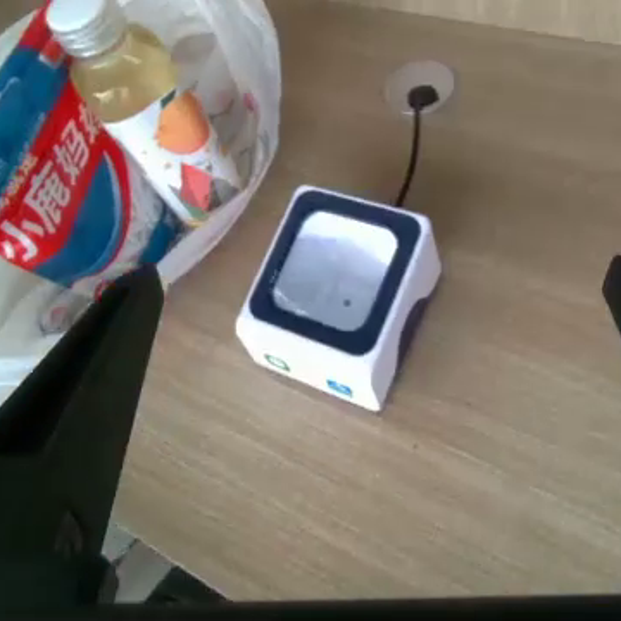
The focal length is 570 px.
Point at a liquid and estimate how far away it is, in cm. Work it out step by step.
Pixel: (123, 78)
Endpoints: (86, 101), (165, 48)
Size in pixels = sqrt((165 - 86)**2 + (101 - 48)**2) = 95 px
True size ~ 5.6 cm
Distance = focal length * true size / size in pixels = 570 * 5.6 / 95 = 33.6 cm
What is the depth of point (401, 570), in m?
0.317
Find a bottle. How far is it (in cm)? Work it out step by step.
Pixel: (150, 112)
Endpoints: (107, 128), (174, 73)
Size in pixels = sqrt((174 - 107)**2 + (128 - 73)**2) = 87 px
True size ~ 5.3 cm
Distance = focal length * true size / size in pixels = 570 * 5.3 / 87 = 34.7 cm
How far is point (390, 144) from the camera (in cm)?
45.9
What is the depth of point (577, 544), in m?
0.306
